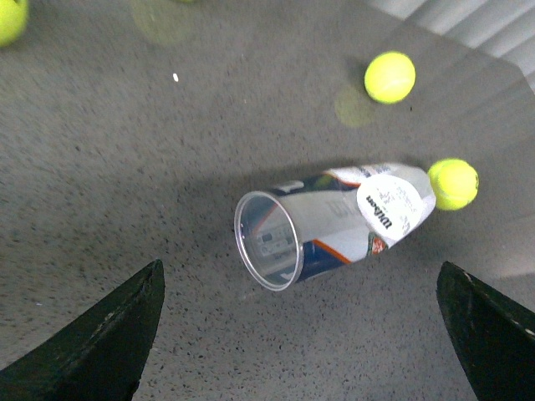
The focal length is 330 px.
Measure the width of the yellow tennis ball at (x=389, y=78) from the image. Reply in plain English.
That'd be about 66 mm.
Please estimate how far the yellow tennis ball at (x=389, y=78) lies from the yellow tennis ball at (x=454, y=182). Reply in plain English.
Roughly 160 mm in a straight line.
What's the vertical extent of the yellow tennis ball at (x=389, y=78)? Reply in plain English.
Its top is 62 mm up.
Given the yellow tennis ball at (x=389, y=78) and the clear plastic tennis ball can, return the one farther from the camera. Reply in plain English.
My answer is the yellow tennis ball.
